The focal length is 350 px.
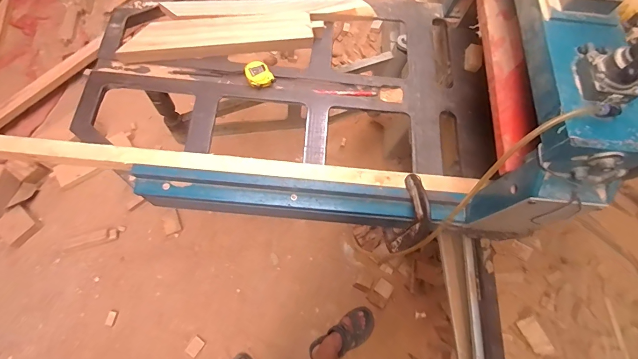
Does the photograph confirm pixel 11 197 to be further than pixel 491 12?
Yes

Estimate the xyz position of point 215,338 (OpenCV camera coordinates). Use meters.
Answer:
(-0.400, 0.610, 1.351)

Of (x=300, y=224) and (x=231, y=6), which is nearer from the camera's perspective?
(x=231, y=6)

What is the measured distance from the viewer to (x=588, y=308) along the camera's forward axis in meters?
1.467

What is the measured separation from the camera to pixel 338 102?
0.804 m

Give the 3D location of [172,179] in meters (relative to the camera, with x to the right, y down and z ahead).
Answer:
(-0.289, -0.001, 0.677)

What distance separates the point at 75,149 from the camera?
25.99 inches

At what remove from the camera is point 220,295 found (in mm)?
1408

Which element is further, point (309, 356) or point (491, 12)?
point (309, 356)

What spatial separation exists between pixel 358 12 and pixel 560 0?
458 millimetres

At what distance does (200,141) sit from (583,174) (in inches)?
26.51

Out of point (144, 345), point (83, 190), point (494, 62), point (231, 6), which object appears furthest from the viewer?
point (83, 190)

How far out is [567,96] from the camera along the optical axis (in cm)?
48.9

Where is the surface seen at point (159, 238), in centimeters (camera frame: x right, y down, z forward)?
(-67.5, 24.7, 145.2)

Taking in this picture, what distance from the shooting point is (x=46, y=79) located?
1622 millimetres

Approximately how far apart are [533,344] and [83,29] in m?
2.607

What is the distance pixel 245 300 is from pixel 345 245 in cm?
46.1

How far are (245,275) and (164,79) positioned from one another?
0.908 meters

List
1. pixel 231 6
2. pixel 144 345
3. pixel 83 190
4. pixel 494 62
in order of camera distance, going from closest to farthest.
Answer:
pixel 494 62 < pixel 231 6 < pixel 144 345 < pixel 83 190

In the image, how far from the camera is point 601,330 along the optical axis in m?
1.433

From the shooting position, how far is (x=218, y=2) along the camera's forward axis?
83.9 cm

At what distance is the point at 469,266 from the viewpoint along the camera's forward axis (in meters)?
0.821

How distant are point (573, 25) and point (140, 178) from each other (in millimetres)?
771
